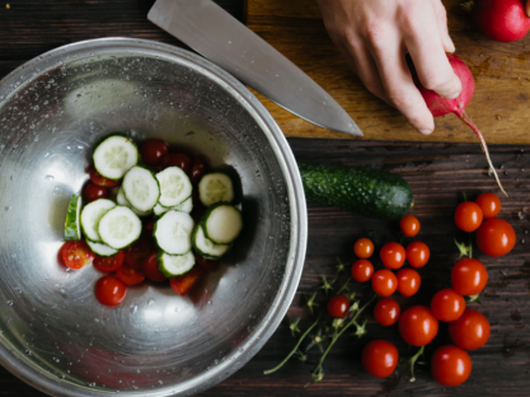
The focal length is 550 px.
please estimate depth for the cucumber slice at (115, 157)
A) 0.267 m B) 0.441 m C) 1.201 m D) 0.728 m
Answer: B)
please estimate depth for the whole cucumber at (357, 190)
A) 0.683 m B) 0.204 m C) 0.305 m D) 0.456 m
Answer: D)
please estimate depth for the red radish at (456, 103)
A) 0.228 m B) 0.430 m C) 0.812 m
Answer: B)
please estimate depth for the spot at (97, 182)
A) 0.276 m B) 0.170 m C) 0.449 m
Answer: C)
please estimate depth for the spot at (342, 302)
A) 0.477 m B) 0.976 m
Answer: A)
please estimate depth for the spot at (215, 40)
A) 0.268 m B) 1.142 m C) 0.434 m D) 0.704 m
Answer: C)
